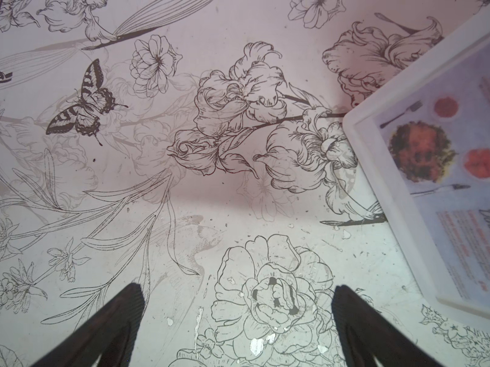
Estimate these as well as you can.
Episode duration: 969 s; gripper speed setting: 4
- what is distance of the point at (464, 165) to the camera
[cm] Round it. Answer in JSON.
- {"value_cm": 12}
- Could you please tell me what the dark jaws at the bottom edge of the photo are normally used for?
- They are normally used for gripping and picking up objects.
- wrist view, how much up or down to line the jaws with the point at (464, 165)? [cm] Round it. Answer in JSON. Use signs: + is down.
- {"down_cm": -4}
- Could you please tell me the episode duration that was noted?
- 969 s
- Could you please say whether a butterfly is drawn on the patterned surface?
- Yes, a butterfly is drawn on the patterned surface.
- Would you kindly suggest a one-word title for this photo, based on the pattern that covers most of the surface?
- Floral
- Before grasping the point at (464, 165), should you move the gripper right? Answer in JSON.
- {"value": true}
